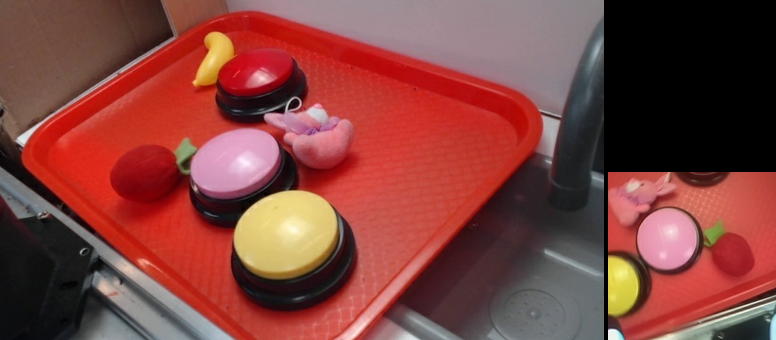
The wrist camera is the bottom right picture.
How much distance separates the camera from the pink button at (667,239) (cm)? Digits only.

23.6

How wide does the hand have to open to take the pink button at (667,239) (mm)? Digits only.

77

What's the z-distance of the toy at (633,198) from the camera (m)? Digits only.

0.241

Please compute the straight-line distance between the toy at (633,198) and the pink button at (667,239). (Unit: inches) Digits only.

2.6

